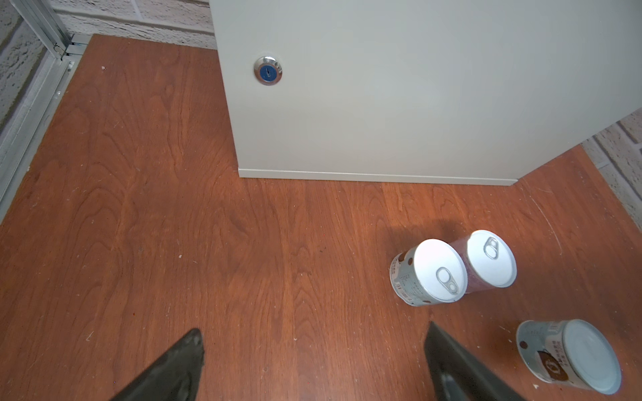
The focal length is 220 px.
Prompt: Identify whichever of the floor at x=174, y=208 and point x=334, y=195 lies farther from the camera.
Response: My answer is point x=334, y=195.

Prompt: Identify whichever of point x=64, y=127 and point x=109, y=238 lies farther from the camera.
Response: My answer is point x=64, y=127.

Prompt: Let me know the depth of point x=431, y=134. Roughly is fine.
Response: The camera is 31 cm from point x=431, y=134.

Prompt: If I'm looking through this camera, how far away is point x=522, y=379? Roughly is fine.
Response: It's roughly 31 cm from the lens.

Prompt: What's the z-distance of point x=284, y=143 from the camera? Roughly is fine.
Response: It's 30 cm away.

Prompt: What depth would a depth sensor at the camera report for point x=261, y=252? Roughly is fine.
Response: Approximately 32 cm.

